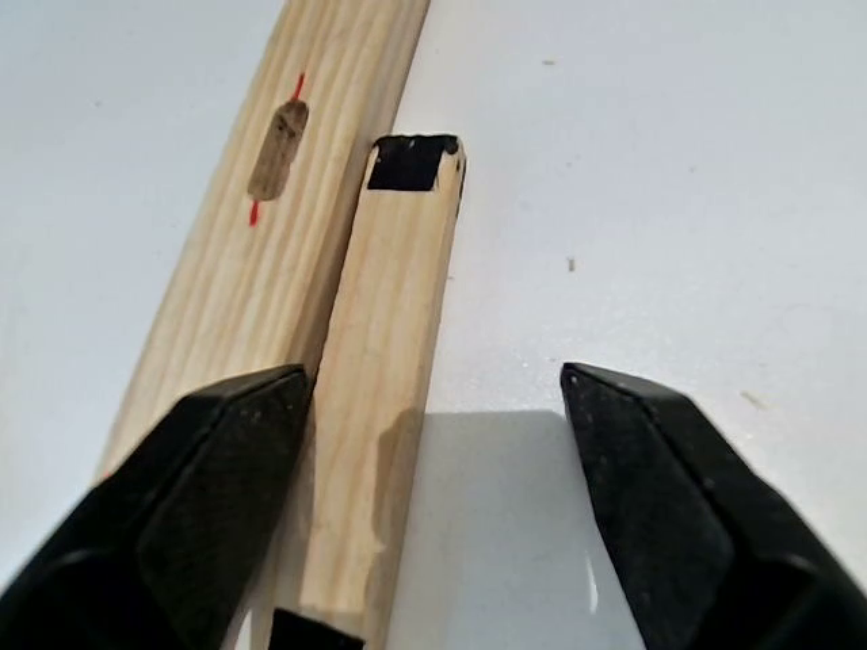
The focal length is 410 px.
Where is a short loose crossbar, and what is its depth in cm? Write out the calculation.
Pixel: (386, 352)
Edge pixels: (331, 624), (417, 136)
Apparent span = sqrt((417 - 331)^2 + (624 - 136)^2) = 496 px
True span: about 11.4 cm
Distance from the camera = focal length * true span / apparent span = 410 * 11.4 / 496 = 9.4 cm
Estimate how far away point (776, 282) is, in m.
0.093
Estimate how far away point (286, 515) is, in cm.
8.7
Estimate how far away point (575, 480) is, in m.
0.090
